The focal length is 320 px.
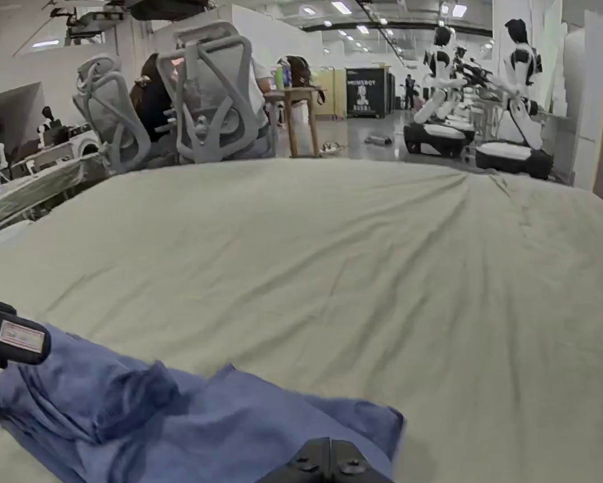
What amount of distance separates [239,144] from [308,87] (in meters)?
0.837

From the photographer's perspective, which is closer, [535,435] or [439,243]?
[535,435]

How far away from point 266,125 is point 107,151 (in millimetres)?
956

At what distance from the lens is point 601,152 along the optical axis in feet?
2.293

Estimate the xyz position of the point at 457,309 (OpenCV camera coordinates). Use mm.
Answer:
(175, 72, 325)

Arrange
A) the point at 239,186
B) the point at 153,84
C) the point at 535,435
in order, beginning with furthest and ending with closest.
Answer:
1. the point at 153,84
2. the point at 239,186
3. the point at 535,435

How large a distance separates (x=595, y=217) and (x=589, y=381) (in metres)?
0.602

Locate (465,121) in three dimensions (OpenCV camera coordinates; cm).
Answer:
(206.0, -164.6, 367.2)

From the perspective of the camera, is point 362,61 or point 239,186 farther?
point 362,61

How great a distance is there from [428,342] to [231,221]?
1.441ft

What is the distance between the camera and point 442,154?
3372 mm

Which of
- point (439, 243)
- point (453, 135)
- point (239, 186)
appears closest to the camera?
point (439, 243)

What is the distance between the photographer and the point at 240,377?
0.706 feet

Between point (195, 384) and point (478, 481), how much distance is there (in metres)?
0.220

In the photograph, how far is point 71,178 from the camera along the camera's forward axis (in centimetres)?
185.1

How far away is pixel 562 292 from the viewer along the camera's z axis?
1.086 feet

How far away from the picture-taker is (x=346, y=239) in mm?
498

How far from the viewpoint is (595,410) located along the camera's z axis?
0.567ft

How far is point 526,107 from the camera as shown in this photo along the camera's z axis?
2.235 meters

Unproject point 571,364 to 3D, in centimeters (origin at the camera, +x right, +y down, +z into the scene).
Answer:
(26.9, 11.2, 22.6)

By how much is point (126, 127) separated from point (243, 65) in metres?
0.772

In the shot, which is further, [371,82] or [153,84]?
[371,82]

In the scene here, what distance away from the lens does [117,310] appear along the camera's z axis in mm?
378
